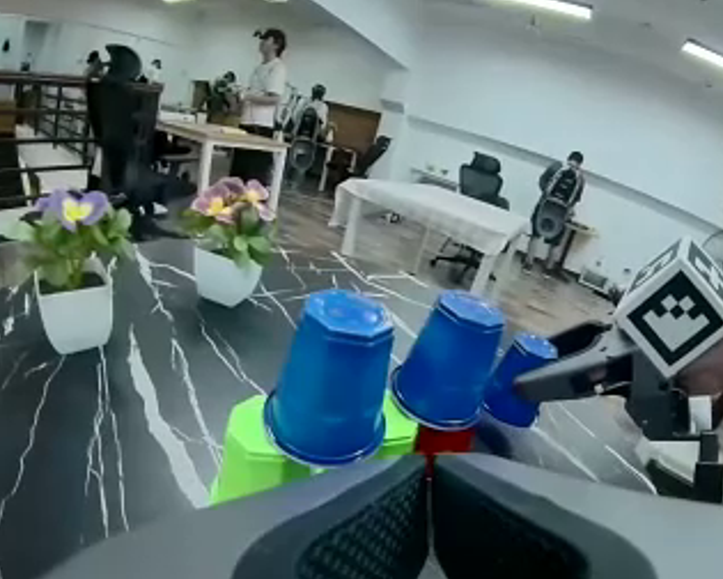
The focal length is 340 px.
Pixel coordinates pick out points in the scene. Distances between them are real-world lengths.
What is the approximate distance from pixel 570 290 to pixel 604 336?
162.53 inches

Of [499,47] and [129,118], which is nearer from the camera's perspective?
[129,118]

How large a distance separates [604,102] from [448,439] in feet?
15.908

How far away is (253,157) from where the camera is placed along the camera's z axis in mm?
3025

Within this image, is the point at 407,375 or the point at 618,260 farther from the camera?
the point at 618,260

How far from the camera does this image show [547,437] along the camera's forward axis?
335 millimetres

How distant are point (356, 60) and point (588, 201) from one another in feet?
12.379

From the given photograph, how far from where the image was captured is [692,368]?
0.192 metres

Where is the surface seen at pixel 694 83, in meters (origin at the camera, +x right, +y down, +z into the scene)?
(3.903, -2.558, 2.657)

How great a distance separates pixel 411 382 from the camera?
23.0 cm

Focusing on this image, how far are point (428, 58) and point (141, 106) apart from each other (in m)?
3.783

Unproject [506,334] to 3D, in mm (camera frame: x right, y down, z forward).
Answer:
(245, 78, 557)

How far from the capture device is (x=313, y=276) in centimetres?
59.1

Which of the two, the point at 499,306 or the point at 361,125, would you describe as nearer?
the point at 499,306

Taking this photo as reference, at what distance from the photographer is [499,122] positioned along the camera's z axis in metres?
4.037

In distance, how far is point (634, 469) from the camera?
0.297 metres

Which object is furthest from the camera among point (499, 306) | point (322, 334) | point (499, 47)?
point (499, 47)

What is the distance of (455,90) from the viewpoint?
420.2cm

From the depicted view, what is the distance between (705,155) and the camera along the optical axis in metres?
2.831

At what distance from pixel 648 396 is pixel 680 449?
1.418m

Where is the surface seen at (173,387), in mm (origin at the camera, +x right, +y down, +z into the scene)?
(-172, 87, 300)

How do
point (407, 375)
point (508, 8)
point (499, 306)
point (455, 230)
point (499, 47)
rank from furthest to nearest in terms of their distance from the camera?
point (499, 47)
point (508, 8)
point (499, 306)
point (455, 230)
point (407, 375)

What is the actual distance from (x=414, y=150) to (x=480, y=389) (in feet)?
16.359
